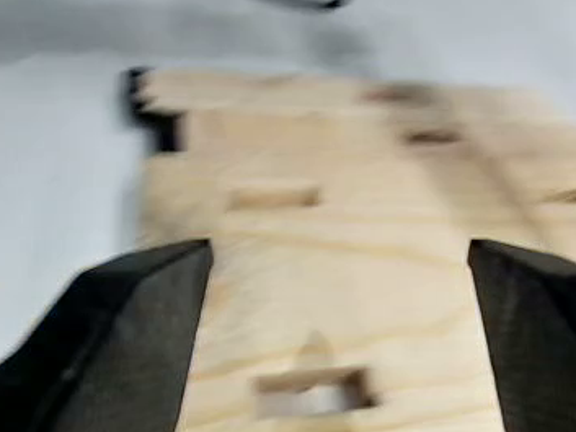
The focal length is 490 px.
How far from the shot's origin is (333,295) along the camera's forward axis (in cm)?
16.8

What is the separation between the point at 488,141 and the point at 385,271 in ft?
0.406

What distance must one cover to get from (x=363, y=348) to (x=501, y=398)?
0.074 meters

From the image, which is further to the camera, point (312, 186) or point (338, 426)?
point (312, 186)

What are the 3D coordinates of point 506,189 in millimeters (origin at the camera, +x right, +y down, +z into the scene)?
(104, -12, 229)

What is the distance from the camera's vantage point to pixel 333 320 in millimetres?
161

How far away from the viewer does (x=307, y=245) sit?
0.607 feet

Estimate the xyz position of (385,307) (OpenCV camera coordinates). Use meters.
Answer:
(0.034, 0.032, 0.167)

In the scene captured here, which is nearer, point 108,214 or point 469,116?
point 108,214

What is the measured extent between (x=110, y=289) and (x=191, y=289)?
0.92 inches

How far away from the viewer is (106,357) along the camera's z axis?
63 mm

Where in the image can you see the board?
[418, 279]

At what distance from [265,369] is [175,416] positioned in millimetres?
62

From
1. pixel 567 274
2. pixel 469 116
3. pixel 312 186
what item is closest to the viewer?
pixel 567 274

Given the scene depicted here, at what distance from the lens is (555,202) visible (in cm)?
22.6

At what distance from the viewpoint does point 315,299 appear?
6.58 inches

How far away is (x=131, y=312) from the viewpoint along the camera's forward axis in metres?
0.069

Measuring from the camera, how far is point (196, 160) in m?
0.217
